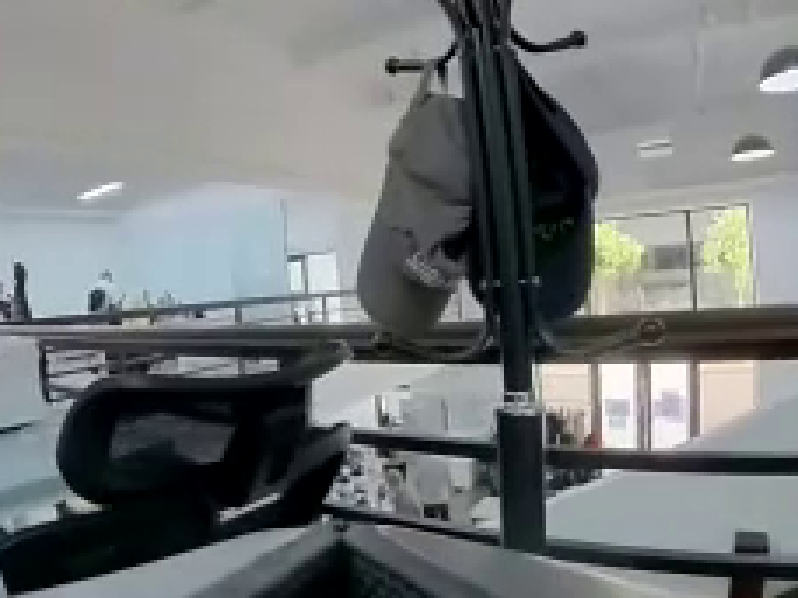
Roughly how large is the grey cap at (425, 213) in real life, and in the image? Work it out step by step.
True size ≈ 28.2 cm
Edges: (395, 329), (455, 99)
Size in the image = √((455 − 395)² + (329 − 99)²) = 238 px
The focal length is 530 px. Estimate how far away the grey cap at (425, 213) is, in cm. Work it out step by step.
Depth = focal length × true size ÷ size in the image = 530 × 28.2 ÷ 238 = 62.8 cm
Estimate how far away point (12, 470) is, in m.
1.188
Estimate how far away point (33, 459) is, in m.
1.254
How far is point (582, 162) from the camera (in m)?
0.561
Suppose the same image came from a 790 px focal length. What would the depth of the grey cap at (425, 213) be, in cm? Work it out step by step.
Depth = focal length × true size ÷ size in the image = 790 × 28.2 ÷ 238 = 93.6 cm
